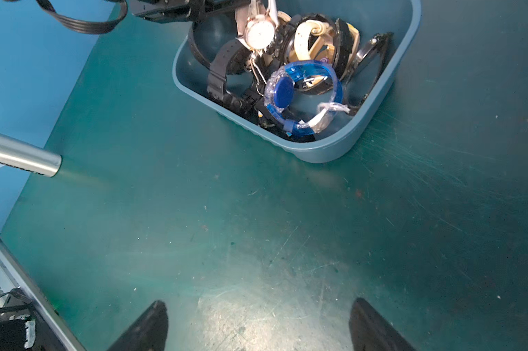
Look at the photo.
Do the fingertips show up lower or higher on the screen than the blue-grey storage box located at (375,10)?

lower

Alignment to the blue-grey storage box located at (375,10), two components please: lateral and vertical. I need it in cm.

right by 11.3 cm / up by 13.2 cm

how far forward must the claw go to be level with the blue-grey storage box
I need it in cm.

approx. 21.0 cm

